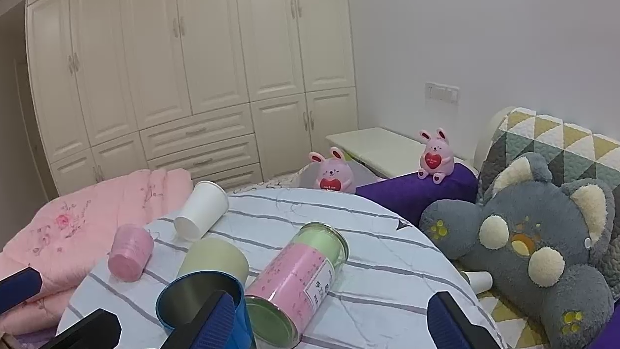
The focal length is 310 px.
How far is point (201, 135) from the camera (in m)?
1.860
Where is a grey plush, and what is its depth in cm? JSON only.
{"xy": [539, 211], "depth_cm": 61.3}
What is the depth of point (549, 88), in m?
0.769
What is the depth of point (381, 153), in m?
1.516
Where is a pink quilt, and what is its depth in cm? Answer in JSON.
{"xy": [72, 231], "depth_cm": 86.1}
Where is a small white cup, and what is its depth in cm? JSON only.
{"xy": [206, 204], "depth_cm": 46.3}
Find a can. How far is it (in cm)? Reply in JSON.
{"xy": [284, 298], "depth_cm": 25.7}
